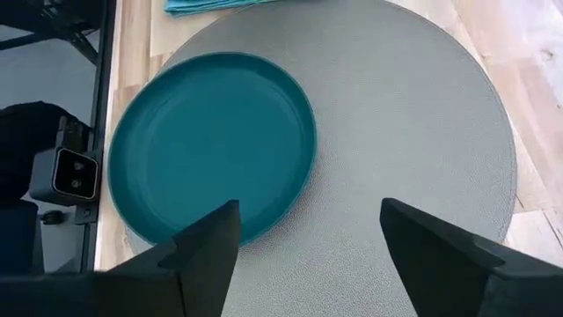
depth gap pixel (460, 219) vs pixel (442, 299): 16.4 cm
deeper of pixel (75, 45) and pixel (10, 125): pixel (75, 45)
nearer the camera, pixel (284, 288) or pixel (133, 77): pixel (284, 288)
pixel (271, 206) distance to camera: 25.2 cm
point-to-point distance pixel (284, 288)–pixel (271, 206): 6.9 cm
